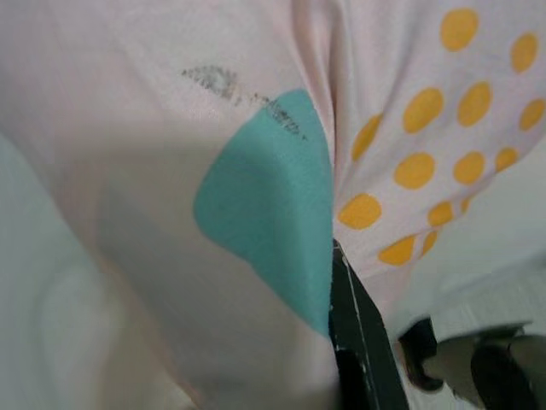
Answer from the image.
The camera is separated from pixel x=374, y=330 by 71 mm.
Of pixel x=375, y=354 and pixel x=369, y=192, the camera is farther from pixel x=369, y=192.
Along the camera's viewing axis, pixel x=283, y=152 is 67 mm out.
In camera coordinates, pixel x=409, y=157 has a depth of 111 mm.
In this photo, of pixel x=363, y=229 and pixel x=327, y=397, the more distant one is pixel x=363, y=229.
